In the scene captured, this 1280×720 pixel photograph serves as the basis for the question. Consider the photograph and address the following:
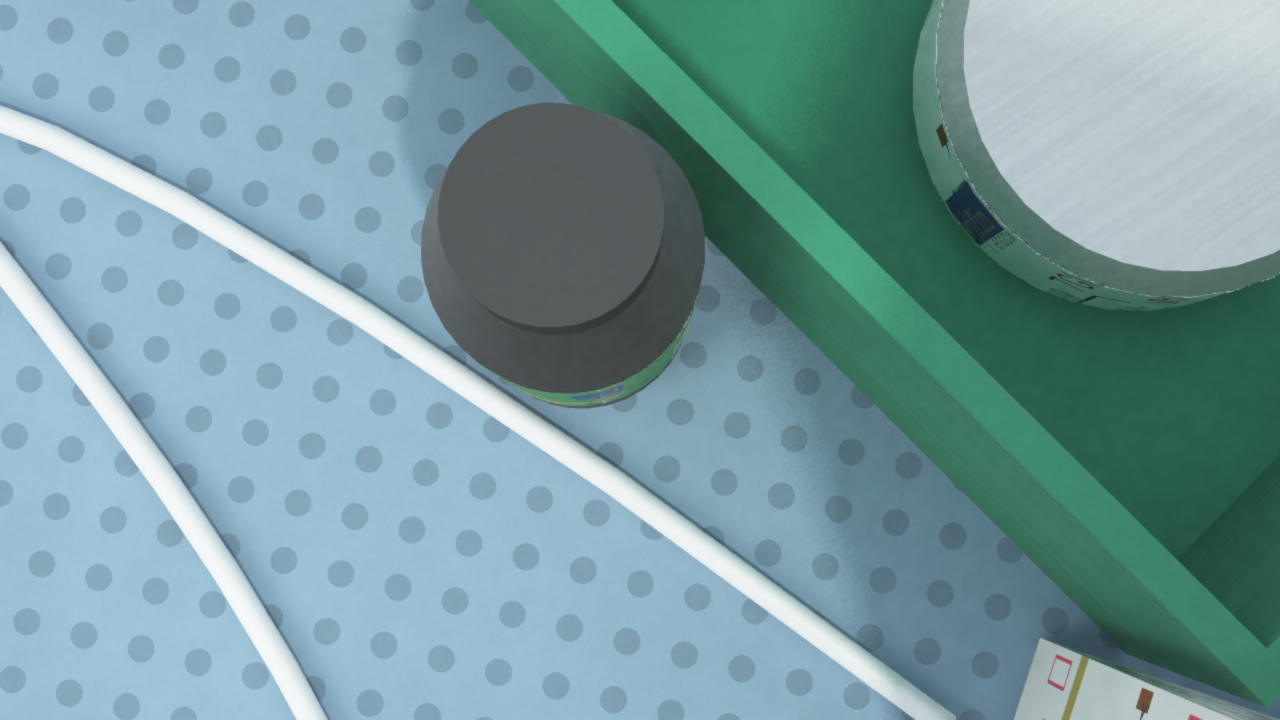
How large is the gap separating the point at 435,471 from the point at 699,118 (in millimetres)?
105

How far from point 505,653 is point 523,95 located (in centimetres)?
11.0

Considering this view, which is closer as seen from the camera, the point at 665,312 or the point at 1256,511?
the point at 665,312

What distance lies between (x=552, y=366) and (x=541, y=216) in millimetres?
32

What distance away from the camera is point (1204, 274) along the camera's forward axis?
0.961ft

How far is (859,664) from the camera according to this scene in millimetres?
321

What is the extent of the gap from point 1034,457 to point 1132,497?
0.265 ft

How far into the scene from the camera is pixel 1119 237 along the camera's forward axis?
0.29 meters

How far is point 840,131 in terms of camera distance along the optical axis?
1.081 feet

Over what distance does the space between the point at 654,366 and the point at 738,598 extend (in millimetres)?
69

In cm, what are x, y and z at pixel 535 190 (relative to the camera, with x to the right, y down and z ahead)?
(-1.4, -2.2, 22.1)

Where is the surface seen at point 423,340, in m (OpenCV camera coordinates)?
(-0.042, -0.004, 0.326)

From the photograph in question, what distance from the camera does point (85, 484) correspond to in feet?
1.08

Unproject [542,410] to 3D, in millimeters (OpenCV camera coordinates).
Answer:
(-19, 10, 329)

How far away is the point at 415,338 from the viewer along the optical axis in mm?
326

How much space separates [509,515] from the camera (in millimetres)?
328

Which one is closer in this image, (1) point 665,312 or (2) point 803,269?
(1) point 665,312

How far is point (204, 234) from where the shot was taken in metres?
0.33

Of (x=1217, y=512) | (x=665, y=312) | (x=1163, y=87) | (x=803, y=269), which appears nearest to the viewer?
(x=665, y=312)

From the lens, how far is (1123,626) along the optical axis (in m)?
0.30

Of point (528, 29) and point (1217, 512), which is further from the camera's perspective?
point (1217, 512)

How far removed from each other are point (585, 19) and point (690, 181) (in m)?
0.04

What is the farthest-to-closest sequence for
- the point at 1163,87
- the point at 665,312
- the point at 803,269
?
1. the point at 1163,87
2. the point at 803,269
3. the point at 665,312
